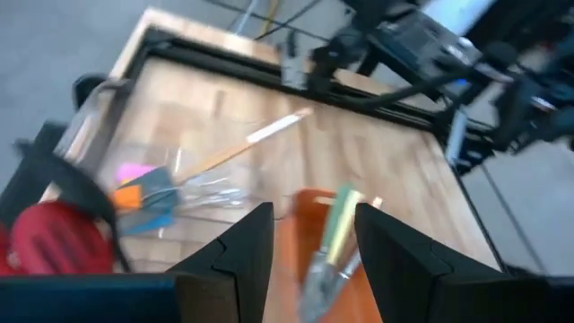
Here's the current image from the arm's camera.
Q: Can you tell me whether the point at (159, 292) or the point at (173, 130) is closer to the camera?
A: The point at (159, 292) is nearer the lens.
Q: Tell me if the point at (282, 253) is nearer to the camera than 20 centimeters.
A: No
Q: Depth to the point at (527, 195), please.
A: The camera is 245.3 centimeters from the point at (527, 195).
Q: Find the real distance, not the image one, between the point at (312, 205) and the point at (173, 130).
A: Around 26.2 centimeters.
